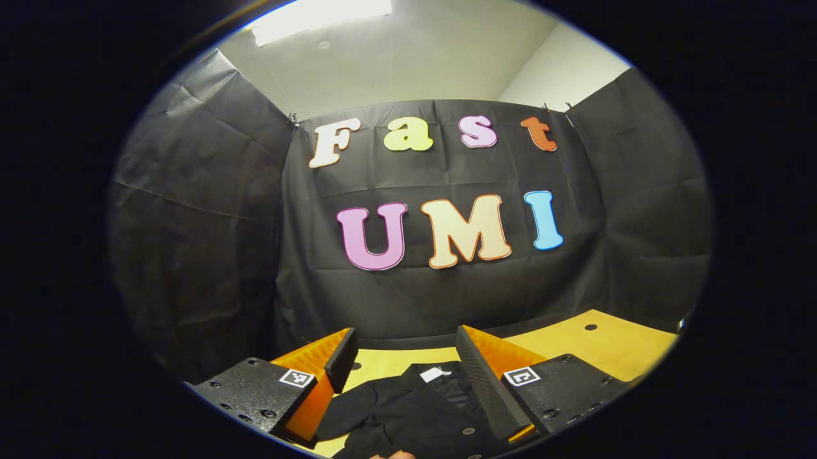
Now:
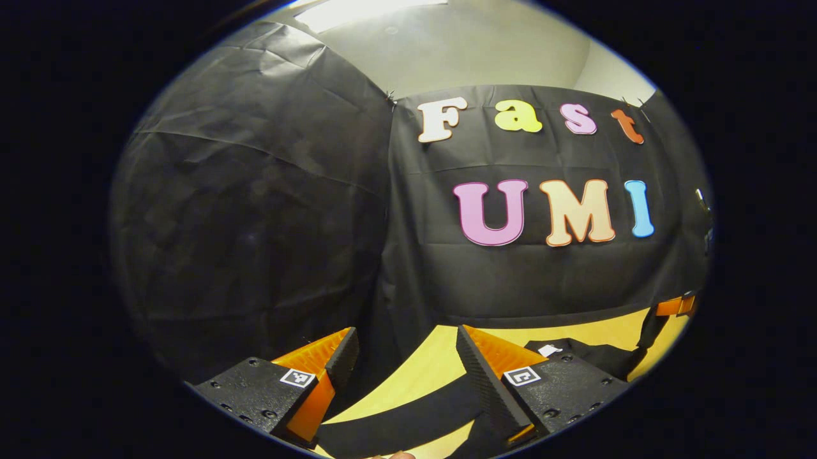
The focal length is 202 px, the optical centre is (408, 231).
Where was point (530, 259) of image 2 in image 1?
[418, 281]
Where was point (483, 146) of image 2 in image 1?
[366, 169]
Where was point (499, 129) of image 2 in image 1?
[386, 150]
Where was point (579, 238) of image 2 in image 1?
[467, 258]
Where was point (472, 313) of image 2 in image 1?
[368, 335]
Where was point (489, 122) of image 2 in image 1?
[377, 143]
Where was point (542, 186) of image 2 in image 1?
[424, 207]
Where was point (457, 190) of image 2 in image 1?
[340, 216]
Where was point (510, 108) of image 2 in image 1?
[403, 126]
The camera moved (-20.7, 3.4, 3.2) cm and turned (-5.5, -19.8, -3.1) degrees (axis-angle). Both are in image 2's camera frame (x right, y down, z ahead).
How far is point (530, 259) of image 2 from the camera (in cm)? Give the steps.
Match in image 1: (418, 281)
Lens distortion: too large to triangulate
Depth ~ 68.3 cm
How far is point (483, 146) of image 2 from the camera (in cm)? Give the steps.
Match in image 1: (366, 169)
Lens distortion: too large to triangulate
Depth ~ 78.4 cm
